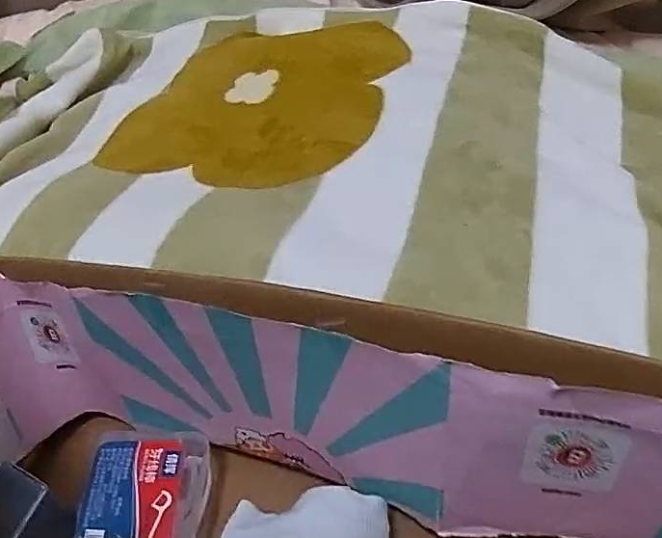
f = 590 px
Q1. Which is nearer to us in this shot, pixel column 551, row 267 or pixel column 231, row 415?
A1. Pixel column 231, row 415

Q2. Which is nearer to us in this shot, pixel column 339, row 474 or pixel column 367, row 122?
A2. Pixel column 339, row 474

Q3. Which is nearer to us in this shot, pixel column 484, row 390 or pixel column 291, row 111?
A3. Pixel column 484, row 390

Q4. What distance separates pixel column 548, row 497 from the camera?
A4. Approx. 17 centimetres

